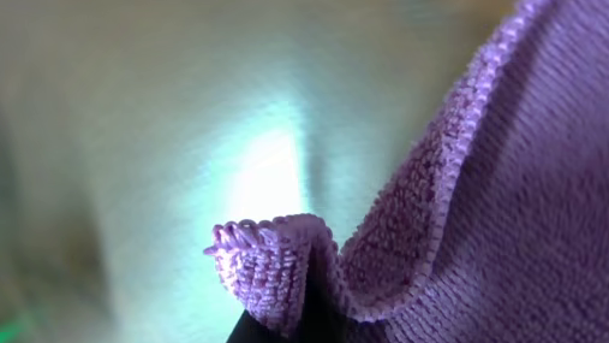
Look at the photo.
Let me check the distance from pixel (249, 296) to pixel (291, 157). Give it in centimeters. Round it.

7 cm

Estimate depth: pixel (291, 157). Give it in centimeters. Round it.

Somewhere near 13 cm.

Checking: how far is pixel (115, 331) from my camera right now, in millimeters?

Estimated at 194 mm.

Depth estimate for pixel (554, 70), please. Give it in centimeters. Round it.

About 9 cm.

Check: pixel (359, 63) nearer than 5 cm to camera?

Nope.

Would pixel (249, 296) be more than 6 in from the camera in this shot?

Nope.

